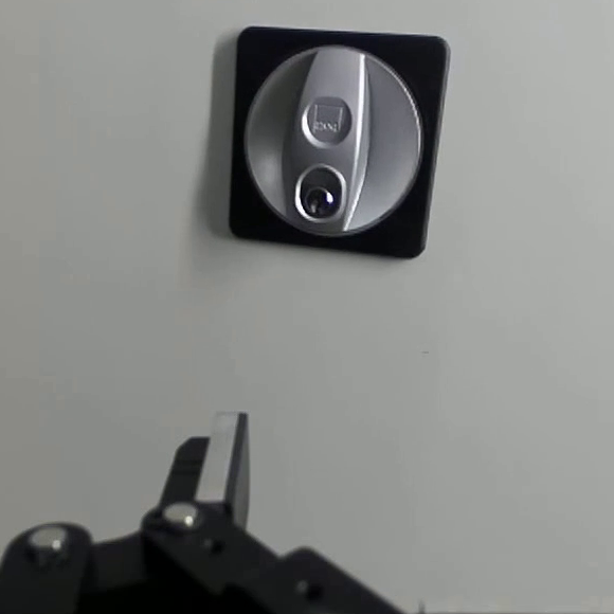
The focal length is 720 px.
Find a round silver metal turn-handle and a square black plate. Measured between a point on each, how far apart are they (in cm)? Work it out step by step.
Round silver metal turn-handle: at (333, 138), depth ≈ 30.6 cm
Square black plate: at (257, 219), depth ≈ 33.5 cm
Difference in the image plane ≈ 4.5 cm
Depth difference = 33.5 - 30.6 = 2.9 cm
Straight-line distance = √(difference in the image plane² + depth difference²) = √(4.5² + 2.9²) = 5.4 cm
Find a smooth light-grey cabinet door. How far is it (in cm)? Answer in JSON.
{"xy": [533, 318], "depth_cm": 31.9}
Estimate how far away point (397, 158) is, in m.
0.310
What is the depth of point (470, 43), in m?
0.300
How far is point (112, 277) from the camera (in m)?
0.364
